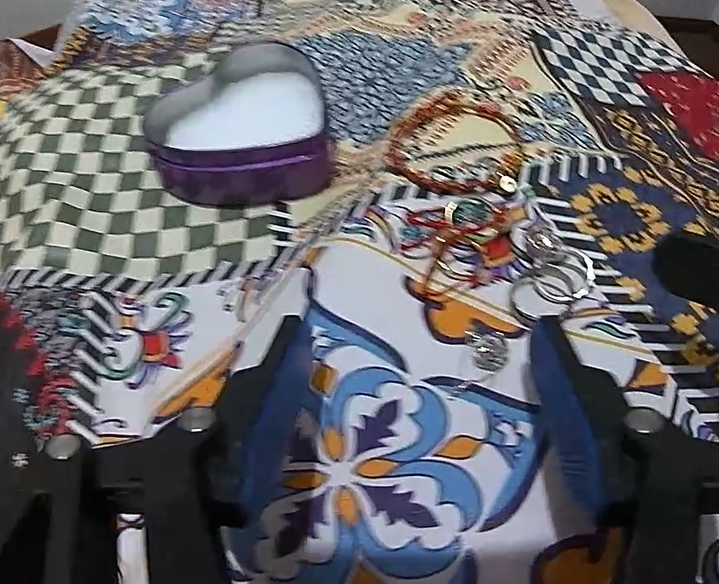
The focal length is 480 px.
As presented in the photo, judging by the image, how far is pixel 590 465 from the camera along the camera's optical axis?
2.85 inches

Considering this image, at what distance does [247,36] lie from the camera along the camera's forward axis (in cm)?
35.3

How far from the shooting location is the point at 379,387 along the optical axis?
0.135 m

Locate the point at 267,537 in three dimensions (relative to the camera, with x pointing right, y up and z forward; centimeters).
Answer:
(-2.4, -6.1, 10.7)

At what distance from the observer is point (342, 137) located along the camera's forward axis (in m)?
0.253

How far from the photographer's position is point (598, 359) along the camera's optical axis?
0.430 ft

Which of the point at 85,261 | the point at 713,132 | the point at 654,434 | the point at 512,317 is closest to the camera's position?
the point at 654,434

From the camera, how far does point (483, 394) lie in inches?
5.14

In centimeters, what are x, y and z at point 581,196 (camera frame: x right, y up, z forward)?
(9.2, 3.8, 18.2)

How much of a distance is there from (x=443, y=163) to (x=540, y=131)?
59 millimetres

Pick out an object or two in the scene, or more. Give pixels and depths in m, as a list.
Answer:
- small silver charm [487, 351]: 0.141 m

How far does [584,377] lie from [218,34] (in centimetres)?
42.8

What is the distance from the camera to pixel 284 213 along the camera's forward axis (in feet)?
0.733

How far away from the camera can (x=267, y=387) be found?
0.096 meters

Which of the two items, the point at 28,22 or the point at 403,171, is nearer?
the point at 403,171

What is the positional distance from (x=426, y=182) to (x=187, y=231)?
116 mm

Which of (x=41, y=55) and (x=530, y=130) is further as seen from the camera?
(x=41, y=55)
